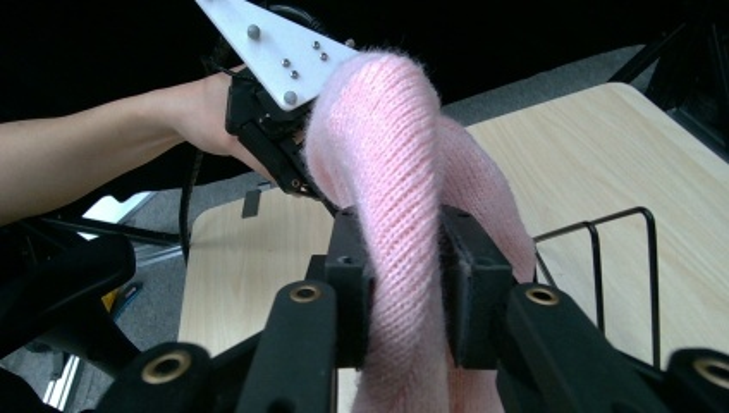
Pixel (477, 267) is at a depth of 7.6 cm.
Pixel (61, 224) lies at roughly 121.4 cm from the camera.
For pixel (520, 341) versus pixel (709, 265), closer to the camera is pixel (520, 341).
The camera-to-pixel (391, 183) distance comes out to 8.1 cm.
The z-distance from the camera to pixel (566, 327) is 6.2 cm.
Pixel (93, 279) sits 42.2 cm from the camera.
